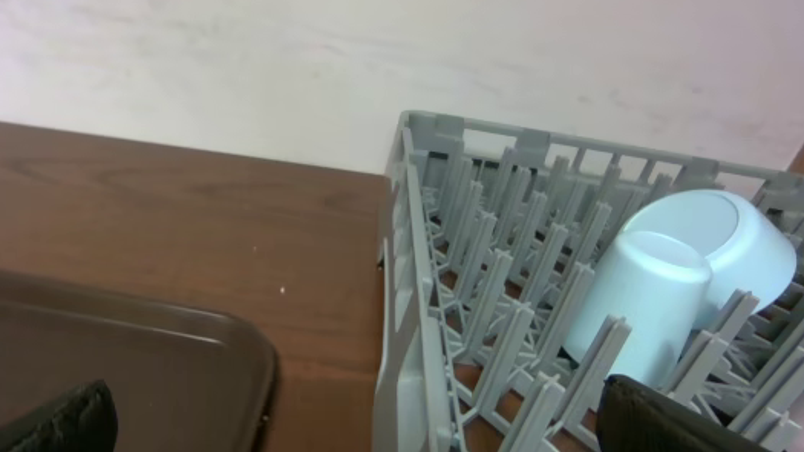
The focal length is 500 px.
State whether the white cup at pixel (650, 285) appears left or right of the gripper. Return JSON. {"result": "right"}
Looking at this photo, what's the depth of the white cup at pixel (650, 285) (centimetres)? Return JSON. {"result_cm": 29.4}
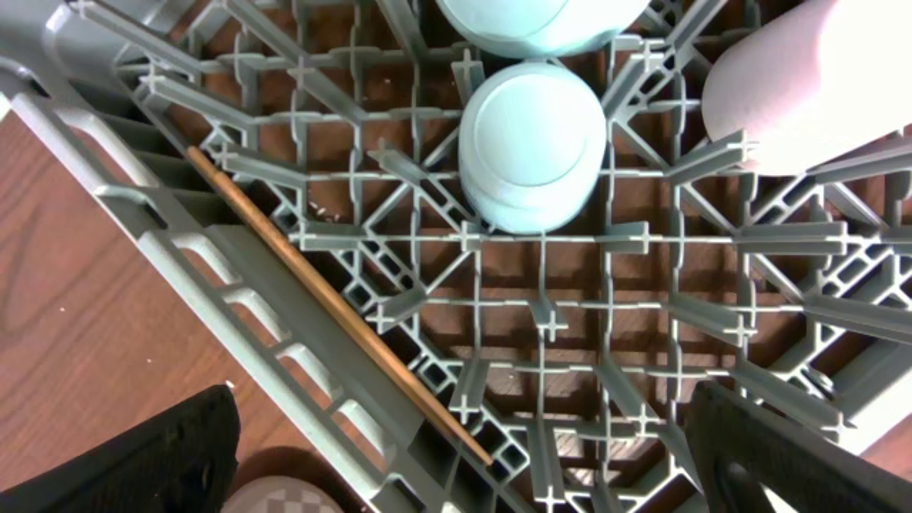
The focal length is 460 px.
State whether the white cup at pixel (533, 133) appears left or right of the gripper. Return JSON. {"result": "right"}
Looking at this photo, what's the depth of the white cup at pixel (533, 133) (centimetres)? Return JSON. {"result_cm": 17.8}
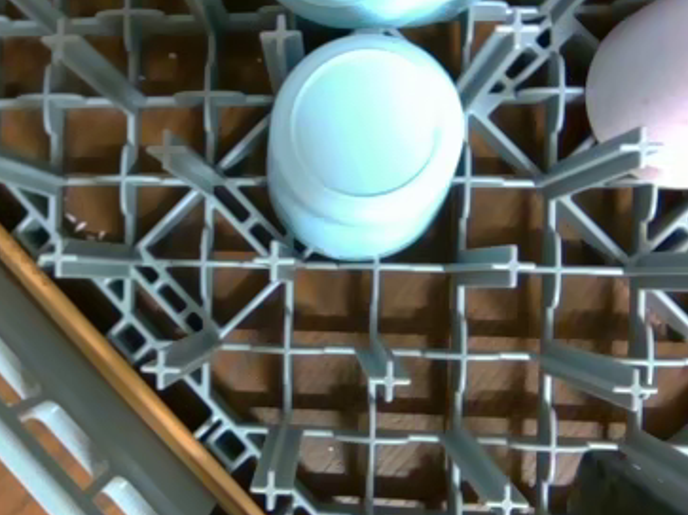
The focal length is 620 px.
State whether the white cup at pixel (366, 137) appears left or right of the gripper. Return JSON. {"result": "right"}
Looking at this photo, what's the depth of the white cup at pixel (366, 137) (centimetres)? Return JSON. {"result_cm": 18.0}
